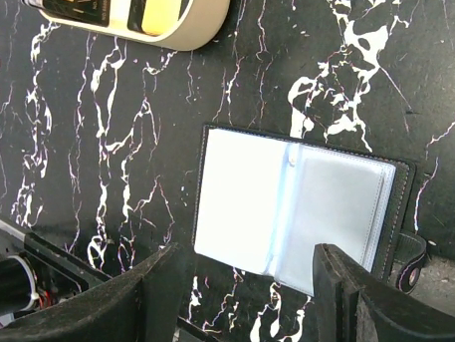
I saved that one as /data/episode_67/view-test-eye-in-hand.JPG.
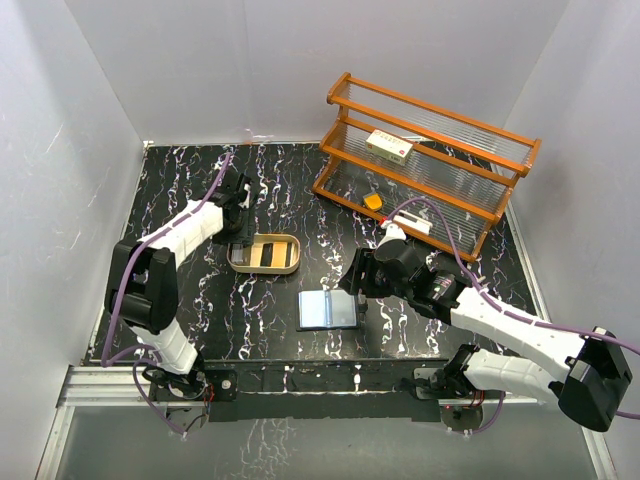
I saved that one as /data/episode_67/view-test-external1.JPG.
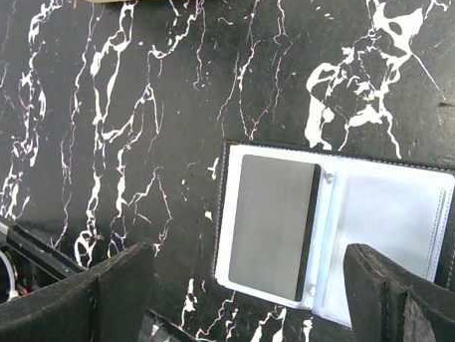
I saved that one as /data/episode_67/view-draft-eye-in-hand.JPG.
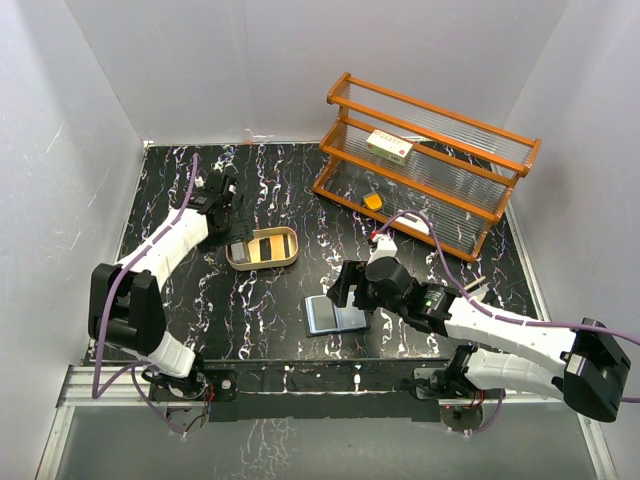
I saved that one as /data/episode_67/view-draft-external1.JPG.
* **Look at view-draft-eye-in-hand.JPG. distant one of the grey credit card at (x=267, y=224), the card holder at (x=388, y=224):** The grey credit card.
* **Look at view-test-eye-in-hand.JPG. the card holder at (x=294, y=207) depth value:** 268 millimetres.
